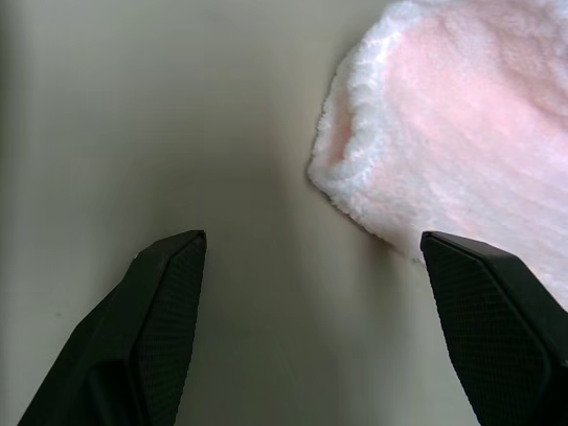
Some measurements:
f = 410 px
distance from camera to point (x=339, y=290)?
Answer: Roughly 127 mm.
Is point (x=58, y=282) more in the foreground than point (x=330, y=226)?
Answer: yes
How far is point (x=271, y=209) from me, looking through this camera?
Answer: I'd say 125 mm.
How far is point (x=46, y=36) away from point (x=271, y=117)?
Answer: Roughly 69 mm.
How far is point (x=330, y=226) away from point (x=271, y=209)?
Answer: 20 mm
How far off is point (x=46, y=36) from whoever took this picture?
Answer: It's about 114 mm away.
